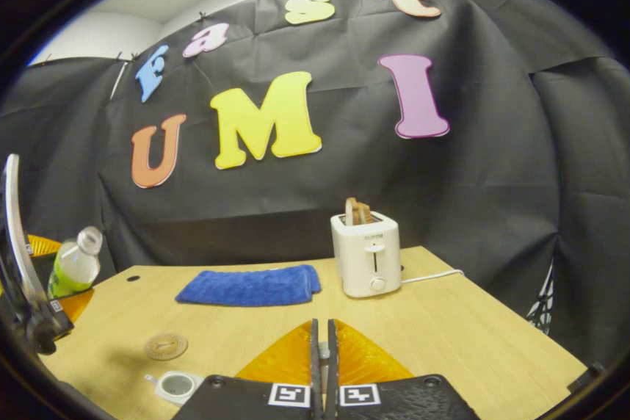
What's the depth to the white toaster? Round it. about 44 centimeters
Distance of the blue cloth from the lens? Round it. about 56 centimeters
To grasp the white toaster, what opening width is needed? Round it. about 12 centimeters
